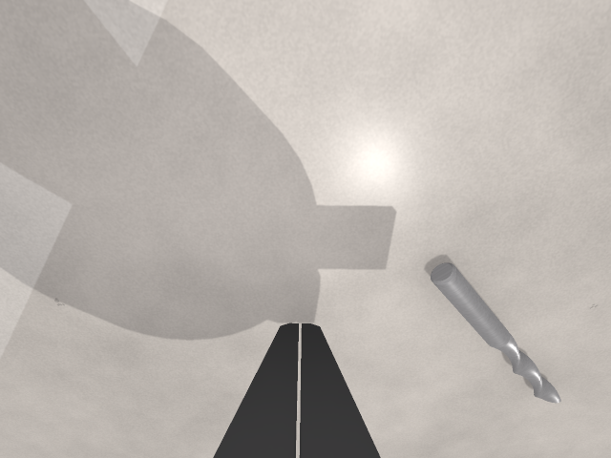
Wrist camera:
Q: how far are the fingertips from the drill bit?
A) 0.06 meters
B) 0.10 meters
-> A
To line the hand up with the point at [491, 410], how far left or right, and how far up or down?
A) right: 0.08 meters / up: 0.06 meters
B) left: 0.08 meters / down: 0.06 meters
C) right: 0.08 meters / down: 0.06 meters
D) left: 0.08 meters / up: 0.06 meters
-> C
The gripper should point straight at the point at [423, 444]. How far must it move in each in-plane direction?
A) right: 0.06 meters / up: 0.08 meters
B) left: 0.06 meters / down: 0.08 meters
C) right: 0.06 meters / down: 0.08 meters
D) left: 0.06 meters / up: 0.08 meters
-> C
